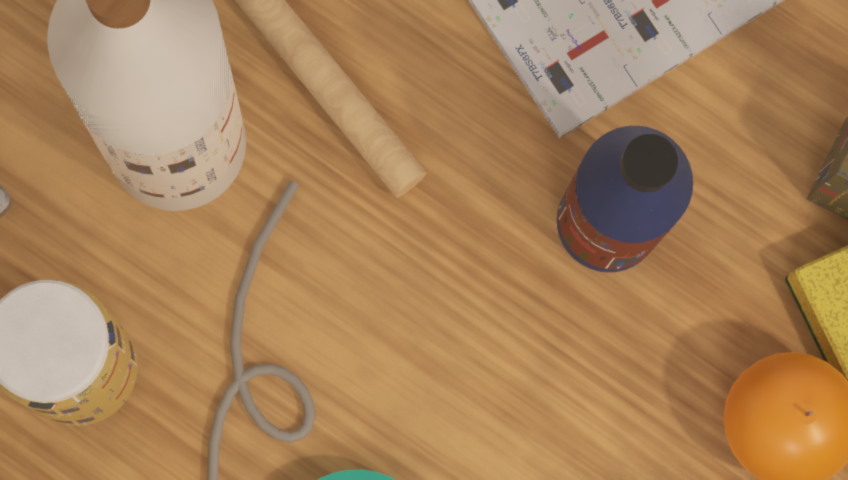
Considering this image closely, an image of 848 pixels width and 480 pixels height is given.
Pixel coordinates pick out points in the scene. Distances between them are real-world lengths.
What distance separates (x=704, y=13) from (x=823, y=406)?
0.271m

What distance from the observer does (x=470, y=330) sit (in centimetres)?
117.0

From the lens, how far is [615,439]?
1161 millimetres

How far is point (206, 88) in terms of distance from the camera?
3.161ft

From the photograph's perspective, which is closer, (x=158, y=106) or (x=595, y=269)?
(x=158, y=106)

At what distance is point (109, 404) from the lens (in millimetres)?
1110

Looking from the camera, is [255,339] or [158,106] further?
[255,339]

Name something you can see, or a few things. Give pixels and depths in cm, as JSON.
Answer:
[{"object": "bottle", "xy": [624, 198], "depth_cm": 104.1}]

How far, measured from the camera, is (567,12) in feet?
3.939

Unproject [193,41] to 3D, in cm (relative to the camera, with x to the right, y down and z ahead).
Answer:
(-11.5, -9.9, 93.6)

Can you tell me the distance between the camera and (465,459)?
115.6 cm

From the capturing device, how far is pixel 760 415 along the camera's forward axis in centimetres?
109.9

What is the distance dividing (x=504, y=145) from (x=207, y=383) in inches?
9.43

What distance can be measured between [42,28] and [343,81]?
7.77 inches

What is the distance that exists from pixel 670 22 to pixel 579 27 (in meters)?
0.059

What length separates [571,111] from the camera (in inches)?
46.80

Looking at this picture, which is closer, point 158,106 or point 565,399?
point 158,106

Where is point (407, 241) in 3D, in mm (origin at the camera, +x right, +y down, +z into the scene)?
(-10, 1, 1179)
